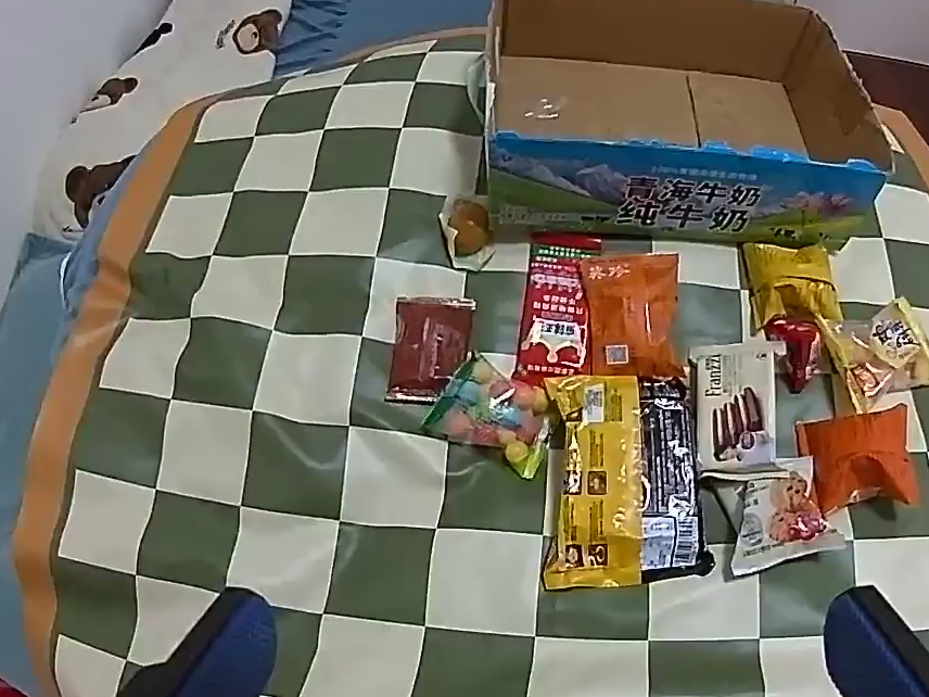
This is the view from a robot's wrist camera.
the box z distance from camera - 25.6 inches
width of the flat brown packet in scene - 2.5 inches
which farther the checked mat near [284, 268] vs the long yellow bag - the checked mat
